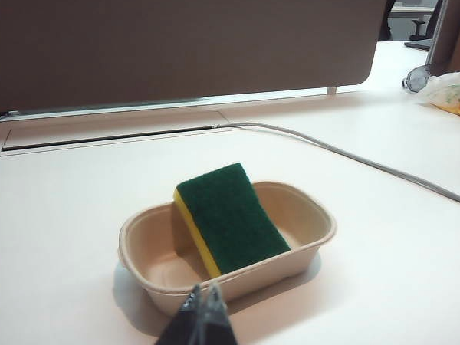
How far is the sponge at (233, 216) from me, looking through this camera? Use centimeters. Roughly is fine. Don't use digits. thirty-one centimetres
